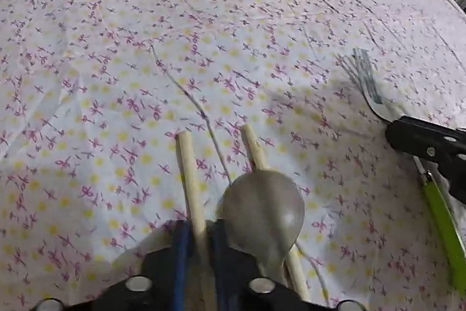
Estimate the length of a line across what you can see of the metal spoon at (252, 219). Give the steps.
Real size ≈ 3.6 cm
Opposite edges: (222, 210), (299, 233)
Apparent size = √((299 − 222)² + (233 − 210)²) = 80 px
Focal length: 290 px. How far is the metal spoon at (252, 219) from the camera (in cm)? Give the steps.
Depth = focal length × real size ÷ apparent size = 290 × 3.6 ÷ 80 = 13.1 cm
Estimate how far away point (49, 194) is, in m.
0.12
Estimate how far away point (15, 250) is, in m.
0.11
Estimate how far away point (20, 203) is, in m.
0.12
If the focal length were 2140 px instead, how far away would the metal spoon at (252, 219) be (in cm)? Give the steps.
Depth = focal length × real size ÷ apparent size = 2140 × 3.6 ÷ 80 = 96.3 cm
